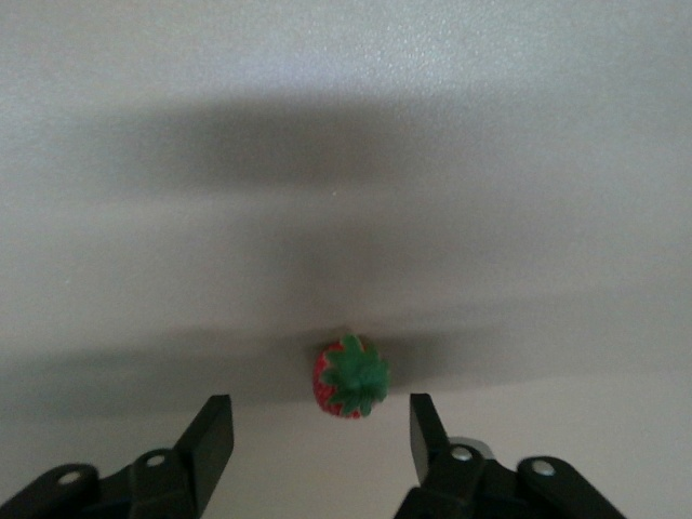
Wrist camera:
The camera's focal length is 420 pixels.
Horizontal and vertical move so the jaws point at the small red green-capped strawberry at x=351, y=373?
Approximately 1.2 cm right and 1.4 cm up.
How much more forward travel do the fingers need to be level with the small red green-capped strawberry at x=351, y=373?
0.7 cm forward.
